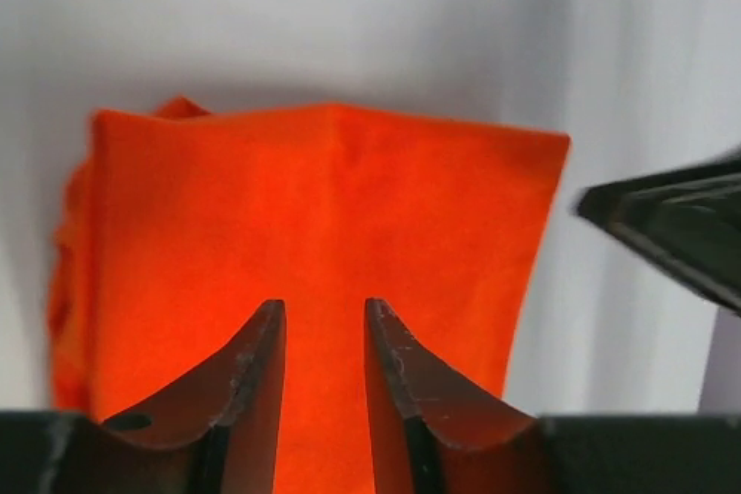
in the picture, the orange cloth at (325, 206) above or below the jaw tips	Above.
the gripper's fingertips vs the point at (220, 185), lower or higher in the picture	Lower.
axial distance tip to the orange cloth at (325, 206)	8.3 centimeters.
